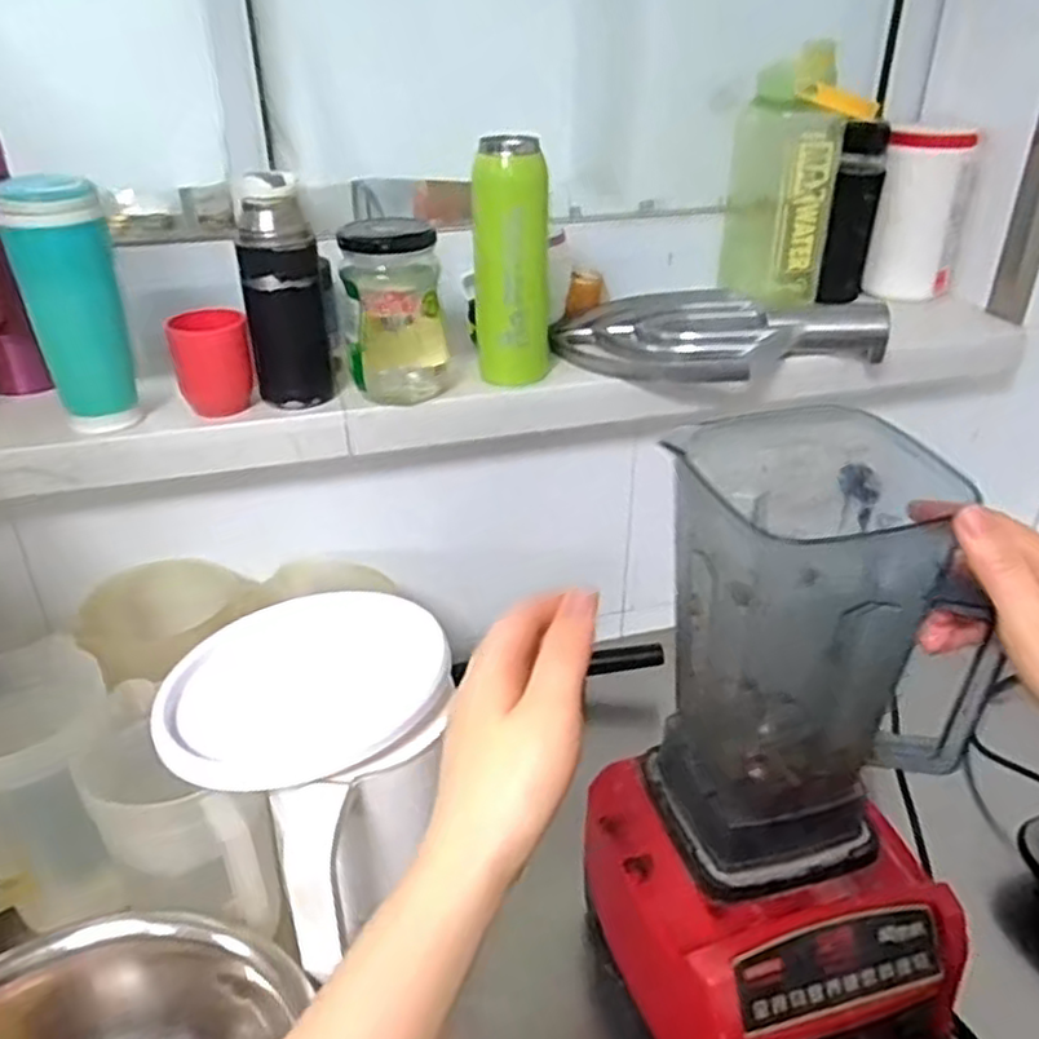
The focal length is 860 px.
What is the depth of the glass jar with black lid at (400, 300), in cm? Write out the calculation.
Edges: (383, 218), (404, 406)
Physical size ≈ 16.9 cm
Apparent size = √((404 − 383)² + (406 − 218)²) = 189 px
Distance = focal length × physical size / apparent size = 860 × 16.9 / 189 = 76.9 cm
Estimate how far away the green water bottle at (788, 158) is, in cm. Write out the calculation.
Edges: (833, 41), (747, 297)
Physical size ≈ 29.4 cm
Apparent size = √((833 − 747)² + (297 − 41)²) = 270 px
Distance = focal length × physical size / apparent size = 860 × 29.4 / 270 = 93.6 cm
